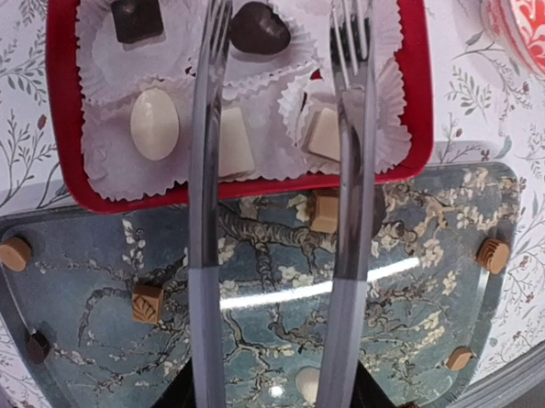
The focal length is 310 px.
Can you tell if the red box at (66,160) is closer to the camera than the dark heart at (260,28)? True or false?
true
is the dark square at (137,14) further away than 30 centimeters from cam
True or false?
false
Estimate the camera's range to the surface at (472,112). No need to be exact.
21 centimeters
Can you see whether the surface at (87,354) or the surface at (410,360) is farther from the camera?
the surface at (410,360)
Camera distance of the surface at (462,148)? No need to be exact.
21 centimeters
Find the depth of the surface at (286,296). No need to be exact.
21 centimeters
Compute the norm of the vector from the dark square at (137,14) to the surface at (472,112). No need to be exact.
25 centimeters
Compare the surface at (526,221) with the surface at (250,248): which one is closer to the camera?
the surface at (250,248)
